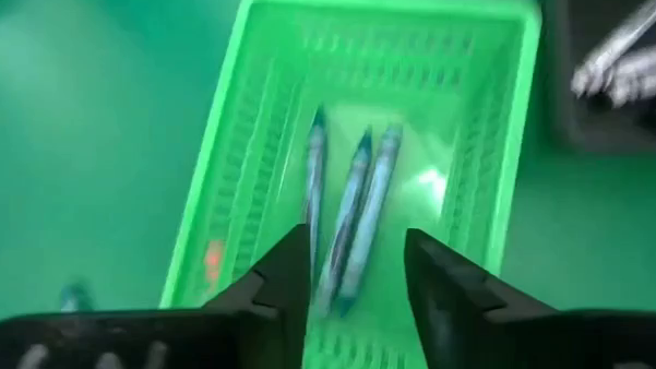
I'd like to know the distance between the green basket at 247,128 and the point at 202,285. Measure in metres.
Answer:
Approx. 0.069 metres.
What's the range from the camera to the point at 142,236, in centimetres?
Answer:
Approx. 21.1 centimetres.
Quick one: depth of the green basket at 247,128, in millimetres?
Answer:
Approx. 156 millimetres.
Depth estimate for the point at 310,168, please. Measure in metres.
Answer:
Approx. 0.179 metres.
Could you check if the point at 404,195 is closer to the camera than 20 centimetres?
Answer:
Yes.
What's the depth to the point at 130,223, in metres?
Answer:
Approx. 0.214 metres.
